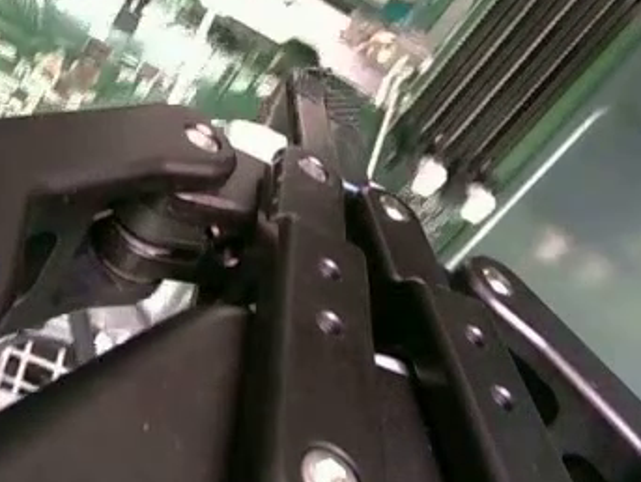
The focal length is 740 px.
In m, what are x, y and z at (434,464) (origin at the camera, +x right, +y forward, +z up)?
(0.013, 0.088, -0.025)

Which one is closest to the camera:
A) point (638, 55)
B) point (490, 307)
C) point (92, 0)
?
point (490, 307)

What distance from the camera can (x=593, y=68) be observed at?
0.233 meters

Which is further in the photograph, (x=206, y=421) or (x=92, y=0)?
(x=92, y=0)

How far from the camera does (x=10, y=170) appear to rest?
0.279 ft

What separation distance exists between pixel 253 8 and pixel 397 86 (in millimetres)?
52

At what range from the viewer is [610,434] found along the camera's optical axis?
10.9 cm

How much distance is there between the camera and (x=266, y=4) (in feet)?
0.668

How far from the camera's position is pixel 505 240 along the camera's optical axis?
0.825ft

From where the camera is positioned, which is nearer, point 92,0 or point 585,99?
point 92,0

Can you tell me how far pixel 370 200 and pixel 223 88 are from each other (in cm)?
10.8

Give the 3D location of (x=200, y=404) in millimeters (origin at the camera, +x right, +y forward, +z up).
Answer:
(-12, 77, -17)

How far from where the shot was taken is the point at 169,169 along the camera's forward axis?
105mm

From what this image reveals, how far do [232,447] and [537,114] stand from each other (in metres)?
0.193

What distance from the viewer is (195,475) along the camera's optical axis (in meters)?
0.069

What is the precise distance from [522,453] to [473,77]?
0.543 ft

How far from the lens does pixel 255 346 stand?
0.278 ft

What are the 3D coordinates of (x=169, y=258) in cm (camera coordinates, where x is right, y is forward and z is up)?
(-2.3, 11.3, -0.3)

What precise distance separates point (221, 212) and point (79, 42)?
0.413 ft

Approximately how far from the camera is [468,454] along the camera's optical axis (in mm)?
84

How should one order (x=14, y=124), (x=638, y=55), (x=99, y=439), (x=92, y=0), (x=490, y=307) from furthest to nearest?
(x=638, y=55), (x=92, y=0), (x=490, y=307), (x=14, y=124), (x=99, y=439)

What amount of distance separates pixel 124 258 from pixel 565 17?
0.166 meters

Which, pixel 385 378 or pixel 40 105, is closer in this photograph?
pixel 385 378
